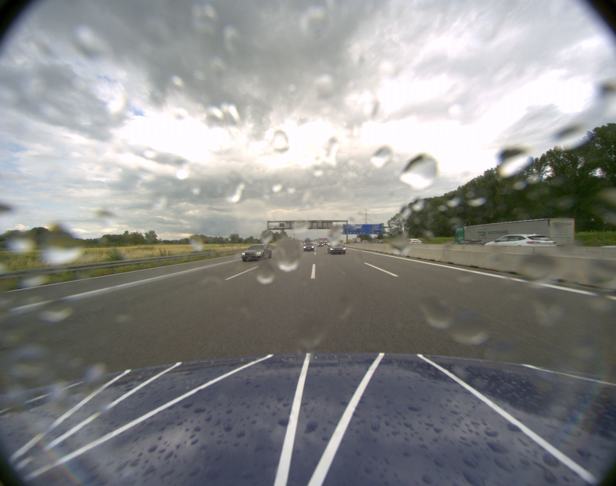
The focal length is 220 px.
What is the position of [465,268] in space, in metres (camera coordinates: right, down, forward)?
(8.31, 1.25, 11.51)

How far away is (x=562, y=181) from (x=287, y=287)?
4725 inches

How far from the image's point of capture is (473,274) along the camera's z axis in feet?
31.1

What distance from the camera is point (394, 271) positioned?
36.7ft

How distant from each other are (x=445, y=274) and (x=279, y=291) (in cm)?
774

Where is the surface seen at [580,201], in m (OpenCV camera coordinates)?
(90.91, -14.81, 72.40)

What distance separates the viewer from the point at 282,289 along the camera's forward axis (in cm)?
762

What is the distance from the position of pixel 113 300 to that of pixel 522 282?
13865 mm

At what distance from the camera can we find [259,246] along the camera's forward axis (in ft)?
69.0

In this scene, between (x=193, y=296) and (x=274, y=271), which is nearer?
(x=193, y=296)

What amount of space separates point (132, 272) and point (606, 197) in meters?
114

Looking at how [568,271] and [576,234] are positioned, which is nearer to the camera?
[568,271]

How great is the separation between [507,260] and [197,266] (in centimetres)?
1884

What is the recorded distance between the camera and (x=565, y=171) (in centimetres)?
7524

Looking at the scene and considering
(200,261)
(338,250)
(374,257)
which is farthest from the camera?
(338,250)

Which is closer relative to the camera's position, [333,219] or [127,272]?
[127,272]

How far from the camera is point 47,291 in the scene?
8721mm

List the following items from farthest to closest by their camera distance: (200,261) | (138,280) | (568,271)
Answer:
(200,261)
(138,280)
(568,271)

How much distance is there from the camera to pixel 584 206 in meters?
69.8

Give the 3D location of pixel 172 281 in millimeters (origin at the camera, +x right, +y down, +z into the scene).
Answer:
(-6512, 1693, 10291)

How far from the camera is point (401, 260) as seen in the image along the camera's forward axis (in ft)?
54.1

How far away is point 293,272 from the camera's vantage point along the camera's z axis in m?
12.2

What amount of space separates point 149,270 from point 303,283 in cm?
1265
